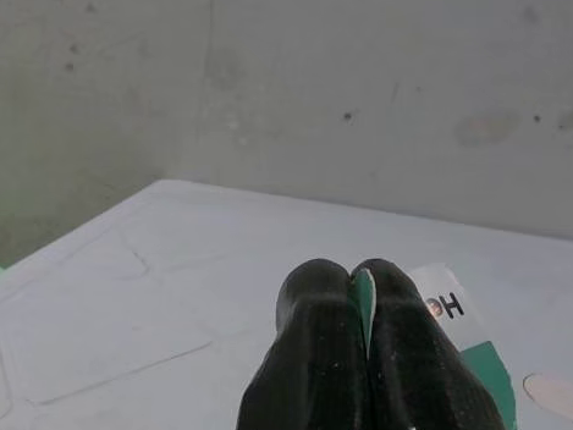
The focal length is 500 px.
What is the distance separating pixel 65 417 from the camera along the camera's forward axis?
22.0 cm

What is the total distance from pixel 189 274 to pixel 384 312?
1.090 feet

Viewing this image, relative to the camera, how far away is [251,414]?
0.065 m

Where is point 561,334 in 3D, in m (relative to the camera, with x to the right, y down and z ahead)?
(0.218, 0.094, 0.374)

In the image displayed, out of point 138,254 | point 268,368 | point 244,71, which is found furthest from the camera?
point 244,71

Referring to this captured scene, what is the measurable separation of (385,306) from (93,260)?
36.0 cm

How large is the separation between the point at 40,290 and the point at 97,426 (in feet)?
0.488

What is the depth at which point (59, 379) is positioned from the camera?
0.806 ft

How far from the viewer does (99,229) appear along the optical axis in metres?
0.469

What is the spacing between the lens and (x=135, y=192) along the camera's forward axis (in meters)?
0.741

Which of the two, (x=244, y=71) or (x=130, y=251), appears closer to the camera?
(x=130, y=251)

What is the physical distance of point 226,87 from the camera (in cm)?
67.6

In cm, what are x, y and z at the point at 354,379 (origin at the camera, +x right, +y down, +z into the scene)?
(0.9, 2.2, 6.3)

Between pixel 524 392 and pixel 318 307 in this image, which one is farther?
pixel 524 392

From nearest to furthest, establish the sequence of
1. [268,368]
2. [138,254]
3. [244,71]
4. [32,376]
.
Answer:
[268,368] < [32,376] < [138,254] < [244,71]

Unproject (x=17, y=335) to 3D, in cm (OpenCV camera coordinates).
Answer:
(-15.0, 6.8, 27.9)

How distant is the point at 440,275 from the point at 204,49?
0.613 metres

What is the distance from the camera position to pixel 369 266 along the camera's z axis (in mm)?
92

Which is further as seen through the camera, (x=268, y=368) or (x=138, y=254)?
(x=138, y=254)

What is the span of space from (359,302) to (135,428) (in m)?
0.178

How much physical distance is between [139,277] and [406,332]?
1.091 feet

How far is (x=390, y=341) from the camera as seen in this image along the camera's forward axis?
68mm

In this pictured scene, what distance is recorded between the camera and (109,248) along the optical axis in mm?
424
